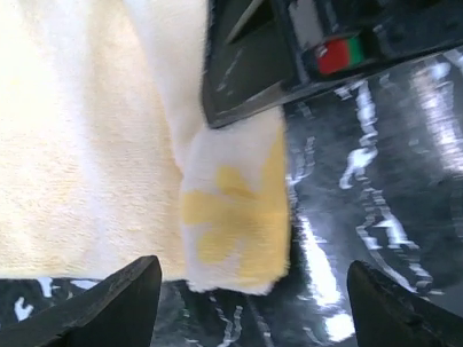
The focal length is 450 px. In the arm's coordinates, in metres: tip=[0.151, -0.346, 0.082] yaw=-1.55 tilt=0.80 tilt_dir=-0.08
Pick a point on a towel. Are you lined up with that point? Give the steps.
Towel: at (70, 158)
Going straight down, the gripper lands at: (244, 256)
Gap right in the image ~ -0.078 m
Gap up in the image ~ 0.041 m
Image right, in the arm's axes = (cos(yaw), sin(yaw)) = (cos(-1.55), sin(-1.55)) = (0.021, -1.000)
Image up, in the arm's axes = (-sin(yaw), cos(yaw)) = (1.000, 0.021)
Move = gap right * image right + gap up * image up = -0.078 * (0.021, -1.000) + 0.041 * (1.000, 0.021) = (0.039, 0.079) m
Target = tip + move = (0.151, -0.346) + (0.039, 0.079) = (0.190, -0.267) m
Distance to move = sqrt(0.039**2 + 0.079**2) = 0.088 m
Lined up (within 0.02 m)? 0.088 >= 0.02, so no
